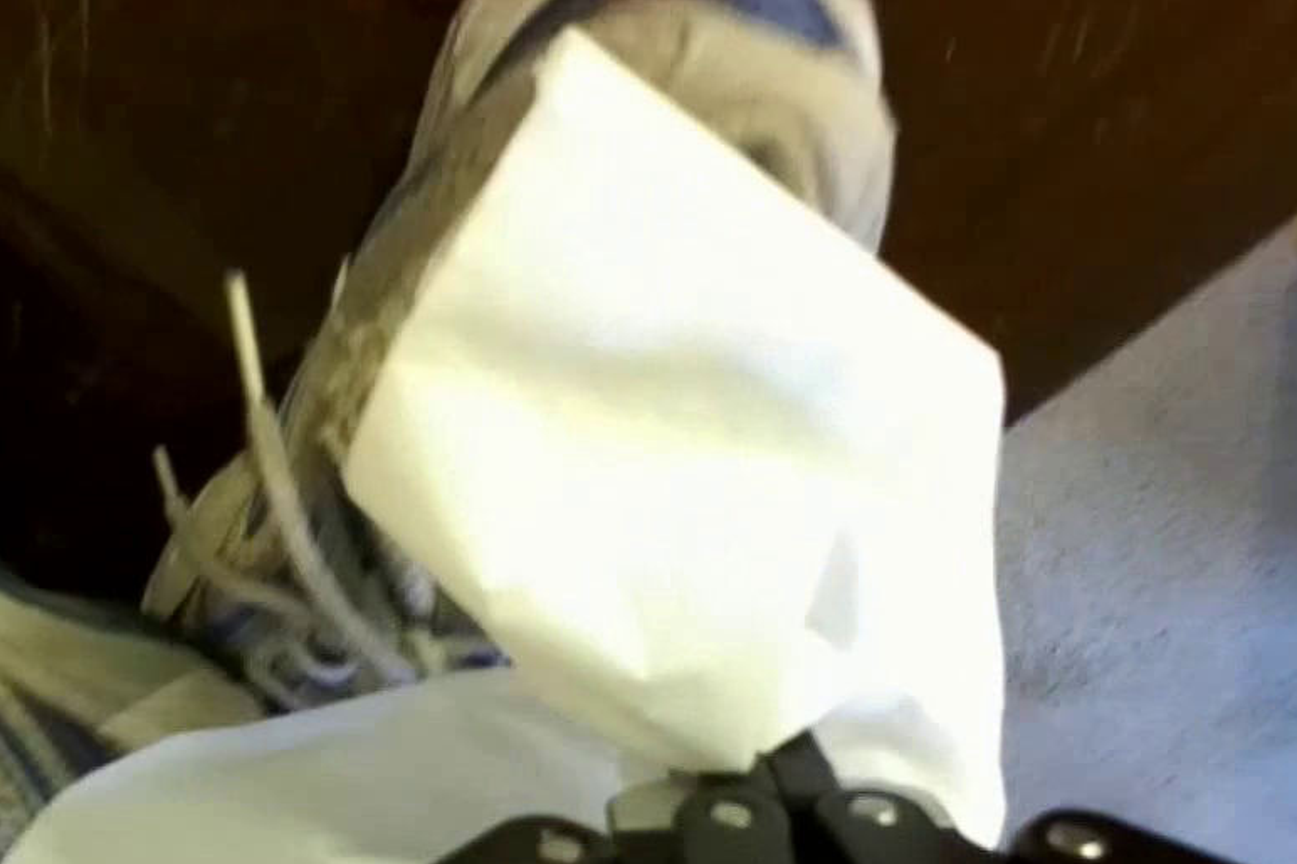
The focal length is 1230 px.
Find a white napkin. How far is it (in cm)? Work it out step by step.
Pixel: (669, 461)
Edges: (431, 266), (1001, 700)
Size in the image = √((1001 - 431)² + (700 - 266)²) = 716 px
Physical size ≈ 8.7 cm
Distance from the camera = focal length × physical size / size in the image = 1230 × 8.7 / 716 = 14.9 cm
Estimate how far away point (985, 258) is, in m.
0.288
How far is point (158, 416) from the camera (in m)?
0.308
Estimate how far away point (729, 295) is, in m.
0.144
